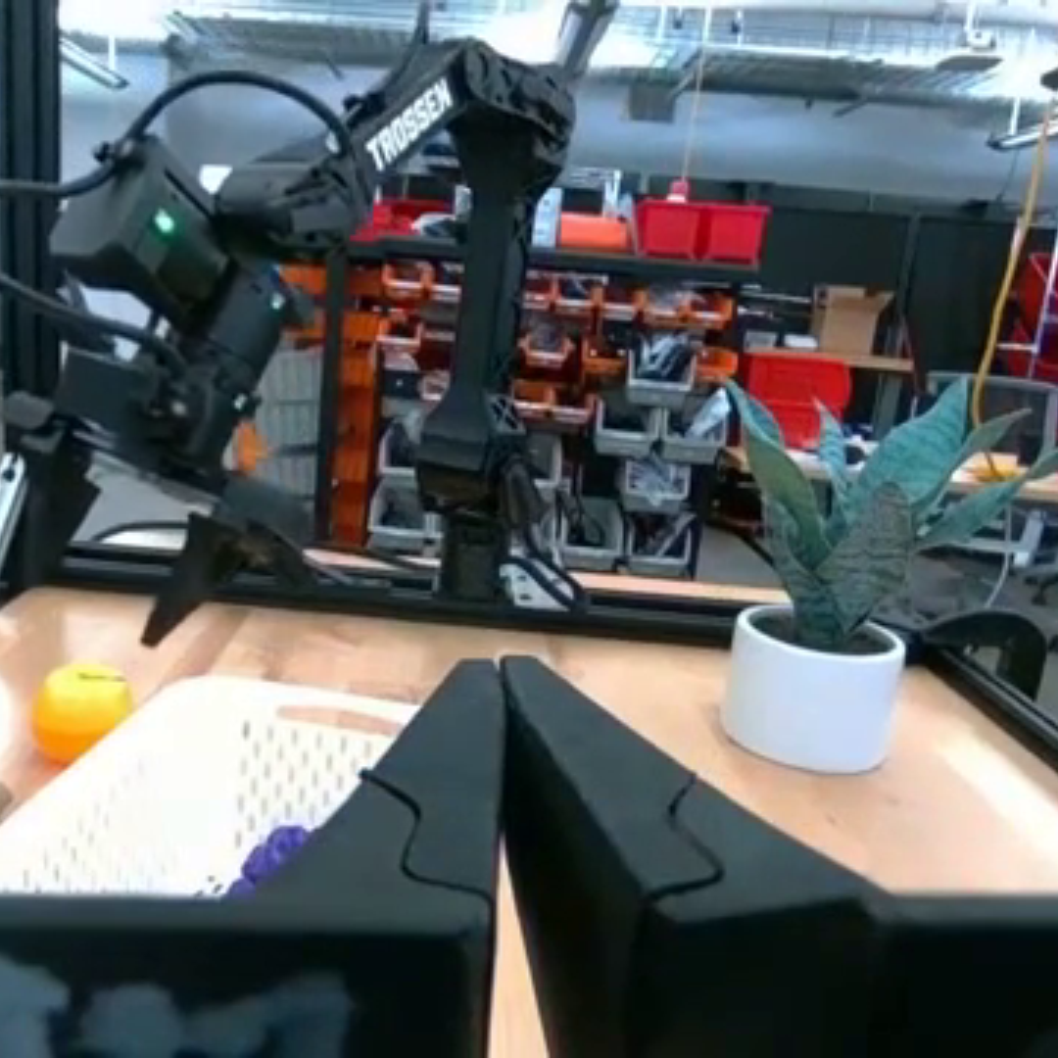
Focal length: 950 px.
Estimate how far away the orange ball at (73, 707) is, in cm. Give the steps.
Actual span: about 5.3 cm
Opposite edges: (36, 740), (116, 671)
Apparent span = sqrt((116 - 36)^2 + (740 - 671)^2) = 106 px
Distance = focal length * actual span / apparent span = 950 * 5.3 / 106 = 47.5 cm
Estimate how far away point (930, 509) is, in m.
0.560
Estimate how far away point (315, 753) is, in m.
0.397
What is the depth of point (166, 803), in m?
0.395
